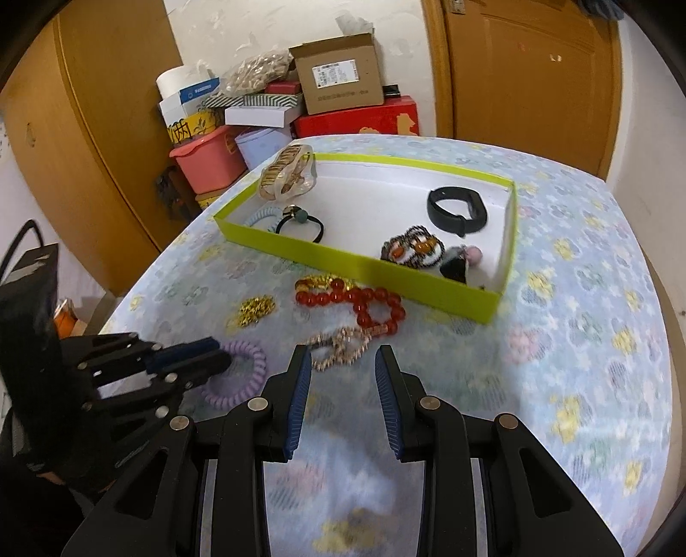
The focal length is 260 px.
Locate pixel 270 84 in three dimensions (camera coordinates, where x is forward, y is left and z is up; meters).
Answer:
(0.609, 0.217, 0.624)

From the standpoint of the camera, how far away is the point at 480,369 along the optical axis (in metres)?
0.139

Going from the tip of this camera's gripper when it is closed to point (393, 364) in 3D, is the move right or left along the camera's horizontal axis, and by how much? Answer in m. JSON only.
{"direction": "right", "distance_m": 0.020}

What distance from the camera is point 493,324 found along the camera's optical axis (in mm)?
156

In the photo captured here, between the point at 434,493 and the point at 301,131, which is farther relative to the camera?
the point at 301,131

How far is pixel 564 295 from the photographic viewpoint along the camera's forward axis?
0.501ft

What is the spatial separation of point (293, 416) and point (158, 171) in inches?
38.66

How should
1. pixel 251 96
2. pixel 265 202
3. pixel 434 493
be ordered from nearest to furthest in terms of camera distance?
1. pixel 434 493
2. pixel 265 202
3. pixel 251 96

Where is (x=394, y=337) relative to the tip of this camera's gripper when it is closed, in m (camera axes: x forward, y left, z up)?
(0.037, -0.034, 0.004)

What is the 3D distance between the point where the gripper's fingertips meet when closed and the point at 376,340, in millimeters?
44

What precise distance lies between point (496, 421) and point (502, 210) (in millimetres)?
233

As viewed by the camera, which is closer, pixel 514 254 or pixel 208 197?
pixel 514 254

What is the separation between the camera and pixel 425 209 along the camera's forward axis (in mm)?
243

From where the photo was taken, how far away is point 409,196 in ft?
0.859

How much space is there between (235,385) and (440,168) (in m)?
0.274

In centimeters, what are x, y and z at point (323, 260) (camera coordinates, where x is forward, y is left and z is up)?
(20.3, 1.4, 2.1)

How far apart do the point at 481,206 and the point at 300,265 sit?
0.171 metres

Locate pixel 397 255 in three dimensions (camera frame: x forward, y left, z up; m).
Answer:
(0.199, -0.043, 0.025)

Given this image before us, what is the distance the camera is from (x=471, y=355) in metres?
0.147

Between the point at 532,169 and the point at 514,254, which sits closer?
the point at 514,254

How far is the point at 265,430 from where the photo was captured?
0.070m

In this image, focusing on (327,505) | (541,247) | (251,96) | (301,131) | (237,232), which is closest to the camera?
(327,505)

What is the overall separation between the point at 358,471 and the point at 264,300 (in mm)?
145

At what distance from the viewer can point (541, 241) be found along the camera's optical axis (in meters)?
0.191

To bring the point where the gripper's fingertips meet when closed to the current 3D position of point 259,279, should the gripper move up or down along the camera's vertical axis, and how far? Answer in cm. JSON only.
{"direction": "up", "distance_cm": 4.3}

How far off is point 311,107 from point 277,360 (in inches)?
32.39

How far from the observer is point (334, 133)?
753 mm
